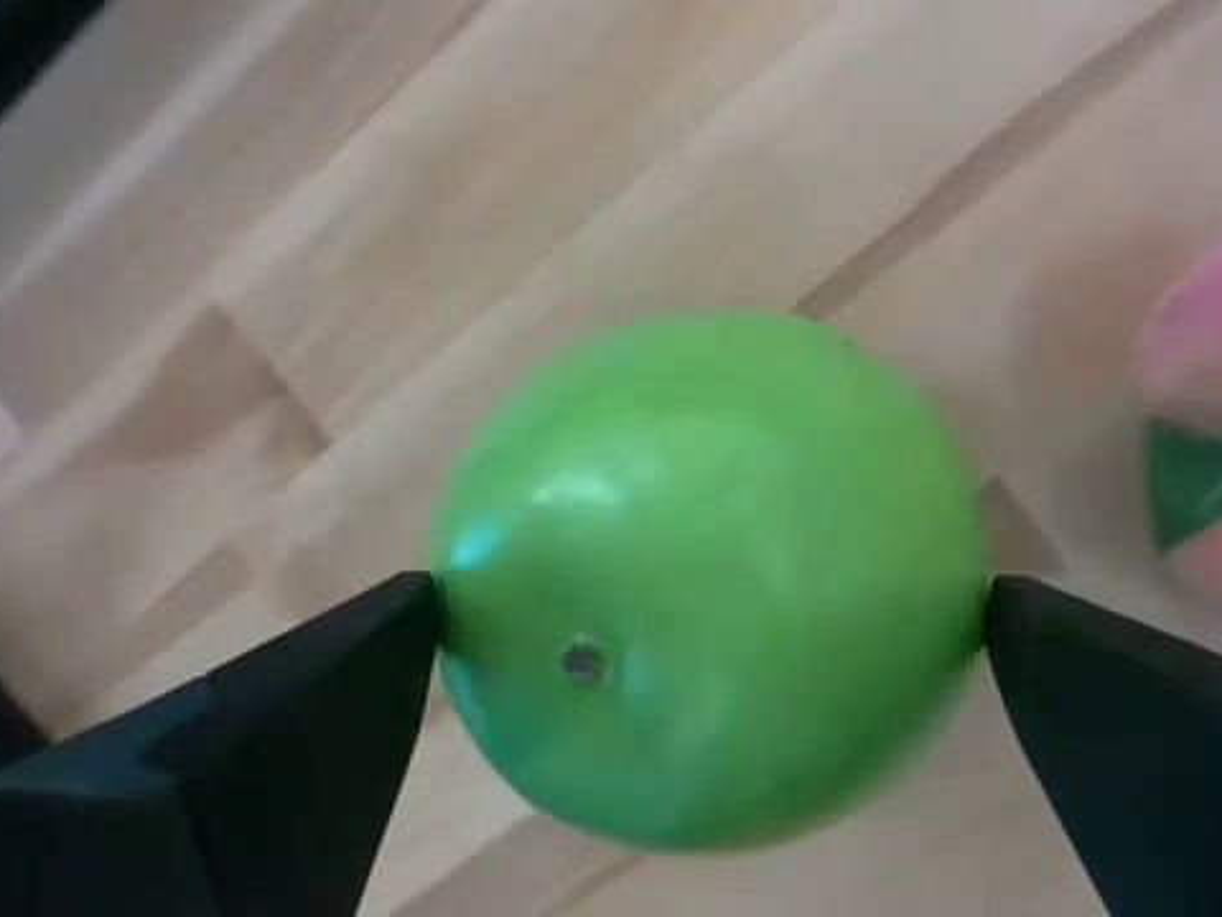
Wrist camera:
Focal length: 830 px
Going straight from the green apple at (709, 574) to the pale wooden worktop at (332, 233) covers 11.2 centimeters.
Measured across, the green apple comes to 6.8 centimeters.
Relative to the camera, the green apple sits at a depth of 9.3 centimeters.
